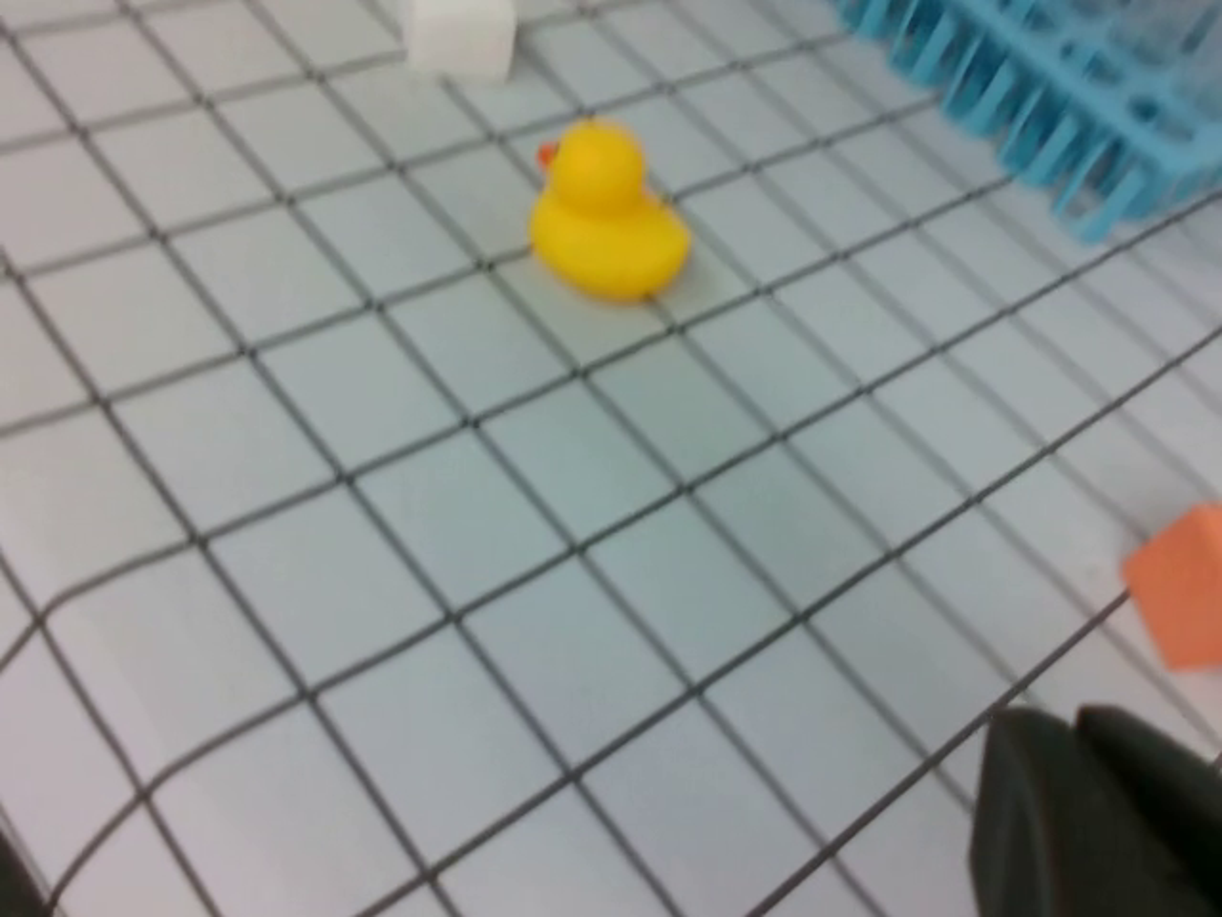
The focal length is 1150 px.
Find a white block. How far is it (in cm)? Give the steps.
Pixel: (459, 33)
Opposite edges: (403, 42), (514, 42)
Size in pixels = 514 - 403 = 111 px
Actual size: about 3.7 cm
Distance from the camera = focal length * actual size / size in pixels = 1150 * 3.7 / 111 = 38.3 cm
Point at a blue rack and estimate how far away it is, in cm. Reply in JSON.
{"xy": [1039, 98], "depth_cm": 42.9}
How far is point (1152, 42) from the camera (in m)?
0.444
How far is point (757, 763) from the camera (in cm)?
27.7
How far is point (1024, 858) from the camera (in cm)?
9.8
